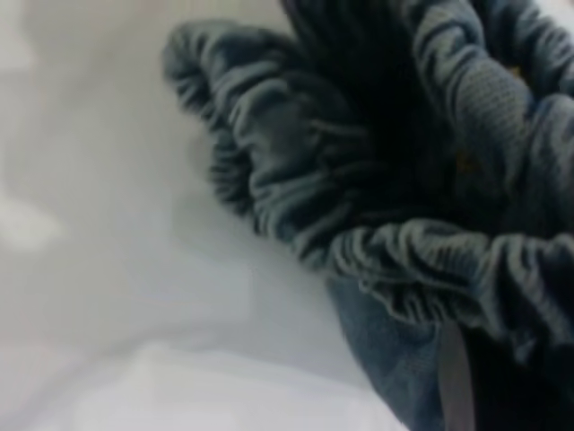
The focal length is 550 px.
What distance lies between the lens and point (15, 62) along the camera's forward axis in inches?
6.75

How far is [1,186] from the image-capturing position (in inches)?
6.65

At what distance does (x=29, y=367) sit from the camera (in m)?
0.171

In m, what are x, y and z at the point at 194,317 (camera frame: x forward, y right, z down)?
(0.200, -0.036, 0.035)

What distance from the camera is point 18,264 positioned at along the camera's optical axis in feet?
0.560

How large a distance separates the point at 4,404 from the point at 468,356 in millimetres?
140

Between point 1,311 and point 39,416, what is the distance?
1.37 inches

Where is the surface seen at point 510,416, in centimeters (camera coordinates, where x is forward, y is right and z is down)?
(8.2, 3.2, 2.9)

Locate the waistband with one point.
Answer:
(295, 179)

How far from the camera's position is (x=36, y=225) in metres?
0.173

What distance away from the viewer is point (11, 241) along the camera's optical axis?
0.557 ft

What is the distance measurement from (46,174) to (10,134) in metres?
0.016

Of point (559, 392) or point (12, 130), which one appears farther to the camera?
point (12, 130)

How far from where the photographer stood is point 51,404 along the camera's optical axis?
0.174 metres

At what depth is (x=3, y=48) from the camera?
0.170 m

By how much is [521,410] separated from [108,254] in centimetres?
14.0
